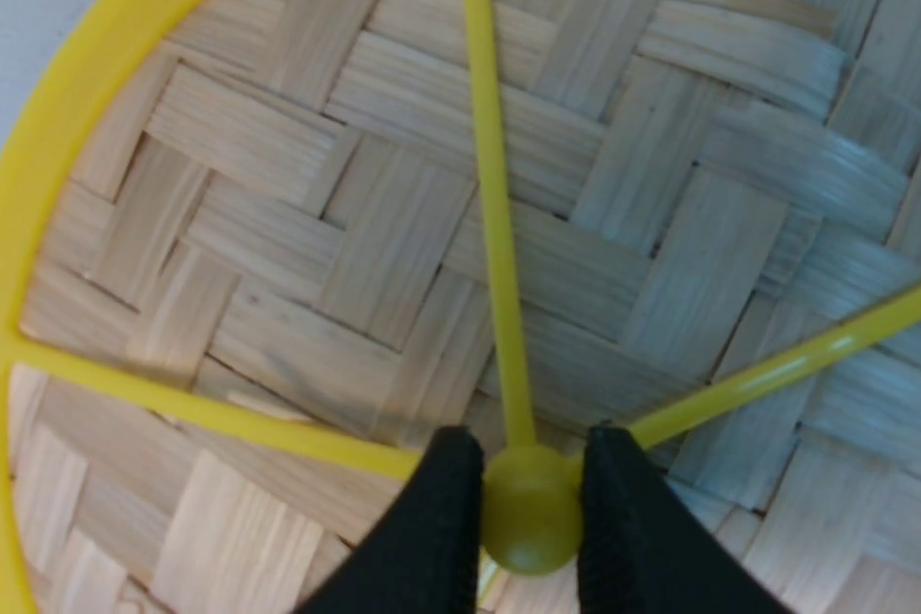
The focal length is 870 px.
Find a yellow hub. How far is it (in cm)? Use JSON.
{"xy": [533, 514], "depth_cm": 10.8}
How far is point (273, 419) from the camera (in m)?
0.14
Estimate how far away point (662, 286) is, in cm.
12.9
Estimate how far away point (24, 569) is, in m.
0.15
